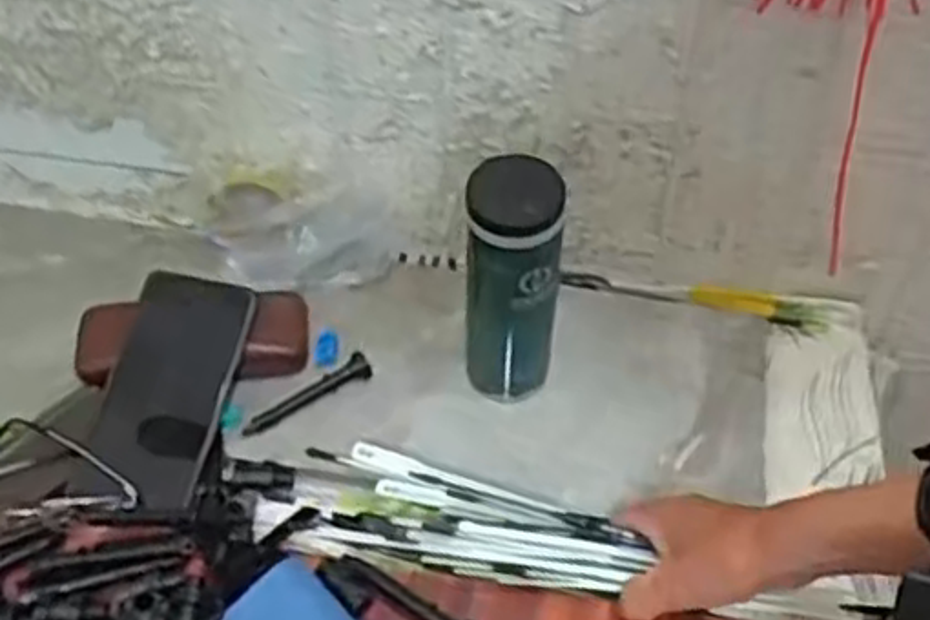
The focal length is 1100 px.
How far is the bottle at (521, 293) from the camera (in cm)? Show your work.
Opposite edges: (513, 153), (513, 401)
Physical size ≈ 16.0 cm
Size in the image = 401 - 153 = 248 px
Depth = focal length * physical size / size in the image = 1100 * 16.0 / 248 = 71.0 cm
